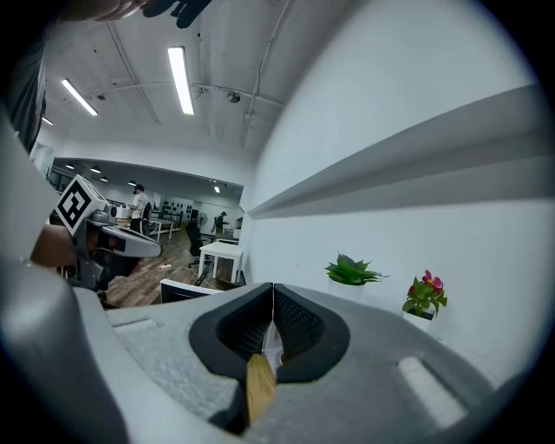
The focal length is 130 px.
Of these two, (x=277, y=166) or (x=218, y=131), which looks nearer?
(x=277, y=166)

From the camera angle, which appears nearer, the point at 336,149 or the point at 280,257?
the point at 336,149

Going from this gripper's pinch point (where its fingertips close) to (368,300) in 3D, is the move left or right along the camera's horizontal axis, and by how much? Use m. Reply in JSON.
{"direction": "right", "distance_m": 0.337}

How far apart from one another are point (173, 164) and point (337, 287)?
3.63m

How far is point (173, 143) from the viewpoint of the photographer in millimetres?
2400

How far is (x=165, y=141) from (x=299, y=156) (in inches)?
140.70

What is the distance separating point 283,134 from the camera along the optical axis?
124.8 cm

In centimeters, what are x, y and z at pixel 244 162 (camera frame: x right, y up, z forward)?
(-78.6, 141.7, 302.8)

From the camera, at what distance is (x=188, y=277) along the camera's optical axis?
6.899ft

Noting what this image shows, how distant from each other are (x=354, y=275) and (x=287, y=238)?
821 millimetres

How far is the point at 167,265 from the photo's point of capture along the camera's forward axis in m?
2.22

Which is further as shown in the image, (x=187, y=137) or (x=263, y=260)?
(x=187, y=137)

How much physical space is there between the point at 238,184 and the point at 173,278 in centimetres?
239.0

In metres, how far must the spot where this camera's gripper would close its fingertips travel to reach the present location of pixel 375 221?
0.49

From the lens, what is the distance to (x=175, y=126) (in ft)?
7.81

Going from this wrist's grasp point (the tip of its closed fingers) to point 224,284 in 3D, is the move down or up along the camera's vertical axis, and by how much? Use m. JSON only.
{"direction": "down", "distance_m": 0.540}

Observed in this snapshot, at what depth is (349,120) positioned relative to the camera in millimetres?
388

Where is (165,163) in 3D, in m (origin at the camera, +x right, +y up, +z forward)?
(-2.596, 1.319, 2.363)

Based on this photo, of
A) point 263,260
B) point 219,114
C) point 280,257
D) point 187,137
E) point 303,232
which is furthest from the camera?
point 187,137

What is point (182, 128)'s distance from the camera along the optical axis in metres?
2.45

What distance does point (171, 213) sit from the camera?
412.6 centimetres

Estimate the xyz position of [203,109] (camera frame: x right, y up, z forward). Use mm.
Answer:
(-1417, 2130, 1883)

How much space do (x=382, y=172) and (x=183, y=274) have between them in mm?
3112

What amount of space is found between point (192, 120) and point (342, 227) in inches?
142.08

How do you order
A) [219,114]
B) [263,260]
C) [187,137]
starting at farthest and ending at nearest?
[187,137], [219,114], [263,260]

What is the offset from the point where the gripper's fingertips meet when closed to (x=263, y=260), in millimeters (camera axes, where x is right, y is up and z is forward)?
(-169, -464, 1522)

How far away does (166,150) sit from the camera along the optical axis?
2.35 m
